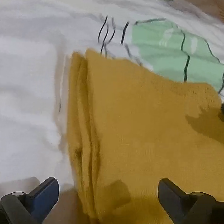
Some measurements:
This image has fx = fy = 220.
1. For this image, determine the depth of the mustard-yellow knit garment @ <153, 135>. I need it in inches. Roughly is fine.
I'd estimate 8 inches.
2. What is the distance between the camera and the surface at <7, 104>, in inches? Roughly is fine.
That's 7 inches.
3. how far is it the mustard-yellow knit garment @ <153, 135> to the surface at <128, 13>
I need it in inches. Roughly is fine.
About 12 inches, straight-line.
